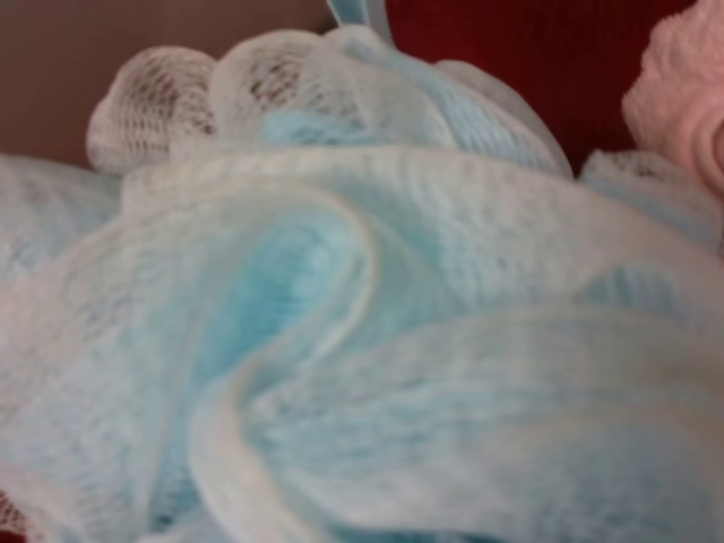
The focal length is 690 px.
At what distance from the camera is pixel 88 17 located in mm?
276

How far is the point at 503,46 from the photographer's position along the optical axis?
0.262 meters

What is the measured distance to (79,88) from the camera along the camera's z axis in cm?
27.6

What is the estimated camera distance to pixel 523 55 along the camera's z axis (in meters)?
0.261

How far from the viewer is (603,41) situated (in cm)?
25.8

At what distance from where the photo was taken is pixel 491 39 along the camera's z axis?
0.263m

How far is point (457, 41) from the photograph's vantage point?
0.265 metres
